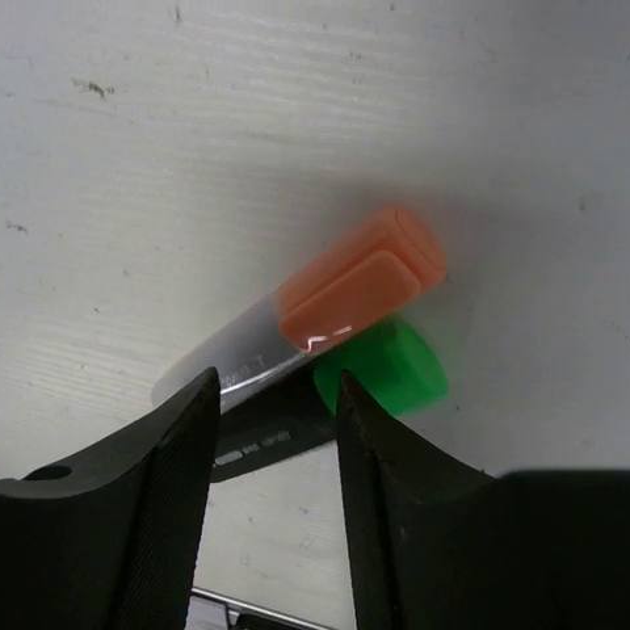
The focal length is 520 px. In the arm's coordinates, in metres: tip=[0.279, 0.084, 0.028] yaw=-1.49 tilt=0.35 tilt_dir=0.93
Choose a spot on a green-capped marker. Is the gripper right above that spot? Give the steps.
Green-capped marker: at (385, 374)
Where the gripper would land: (283, 366)
Gap right in the picture ≈ 0.030 m
Gap up in the picture ≈ 0.006 m
Picture right, in the arm's axes = (cos(yaw), sin(yaw)) = (cos(-1.49), sin(-1.49)) = (0.081, -0.997)
Picture up, in the arm's axes = (-sin(yaw), cos(yaw)) = (0.997, 0.081)
Move = gap right · picture right + gap up · picture up = 0.030 · (0.081, -0.997) + 0.006 · (0.997, 0.081) = (0.008, -0.029) m
Target = tip + move = (0.279, 0.084) + (0.008, -0.029) = (0.287, 0.055) m
Distance to move = √(0.008² + (-0.029)²) = 0.030 m
Lined up (within 0.02 m)? 0.030 ≥ 0.02, so no
